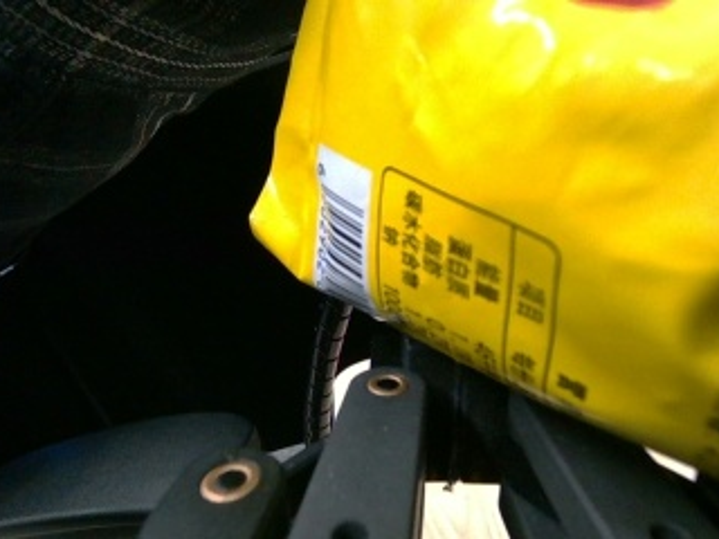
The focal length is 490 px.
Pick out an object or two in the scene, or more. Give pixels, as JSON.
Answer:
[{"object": "bag", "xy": [592, 203]}, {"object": "plaid sleeve", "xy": [86, 90]}]

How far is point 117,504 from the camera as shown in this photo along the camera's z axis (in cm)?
28.6

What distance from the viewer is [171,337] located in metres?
0.780

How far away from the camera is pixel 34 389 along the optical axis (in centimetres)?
78.7

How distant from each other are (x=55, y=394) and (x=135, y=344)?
0.160 metres

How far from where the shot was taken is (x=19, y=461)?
0.373 meters

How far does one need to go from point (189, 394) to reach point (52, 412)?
8.28 inches

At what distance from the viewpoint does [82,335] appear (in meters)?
0.788

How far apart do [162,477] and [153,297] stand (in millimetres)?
514

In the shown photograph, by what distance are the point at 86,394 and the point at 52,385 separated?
52 mm

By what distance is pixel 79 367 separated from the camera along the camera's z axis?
2.626 ft

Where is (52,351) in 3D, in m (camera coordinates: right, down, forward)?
(-0.492, 0.132, 0.817)

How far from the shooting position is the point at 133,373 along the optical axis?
2.581ft

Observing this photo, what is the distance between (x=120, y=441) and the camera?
35.0cm

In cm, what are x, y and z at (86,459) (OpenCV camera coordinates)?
(-18.3, 12.8, 34.0)
